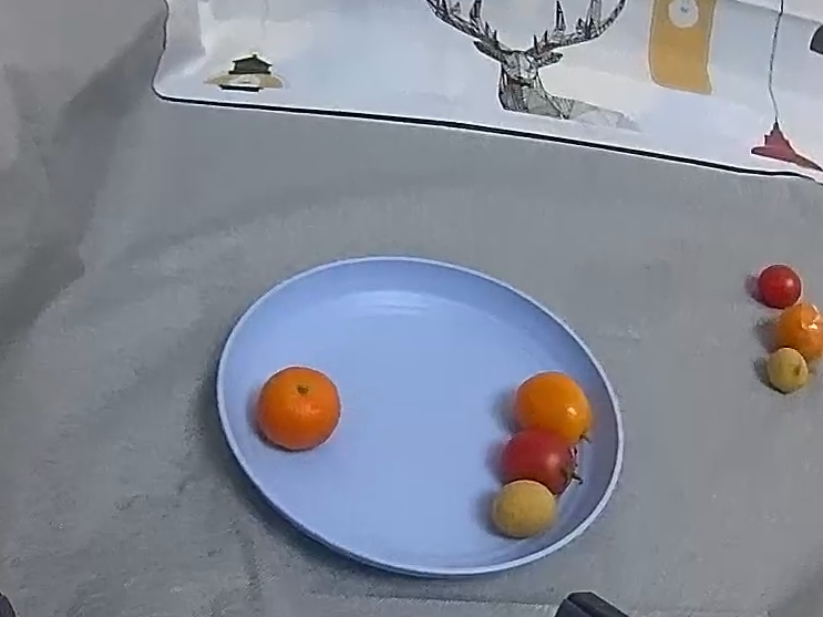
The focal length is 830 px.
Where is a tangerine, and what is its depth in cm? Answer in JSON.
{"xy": [299, 409], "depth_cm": 37.3}
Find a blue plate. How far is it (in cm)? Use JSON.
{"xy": [316, 326], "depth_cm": 43.5}
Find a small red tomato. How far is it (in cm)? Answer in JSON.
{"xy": [778, 284], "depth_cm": 48.3}
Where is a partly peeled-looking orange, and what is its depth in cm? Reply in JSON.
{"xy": [803, 331], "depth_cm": 44.1}
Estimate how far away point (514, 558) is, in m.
0.34
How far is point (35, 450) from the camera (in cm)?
37.7
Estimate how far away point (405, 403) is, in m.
0.41
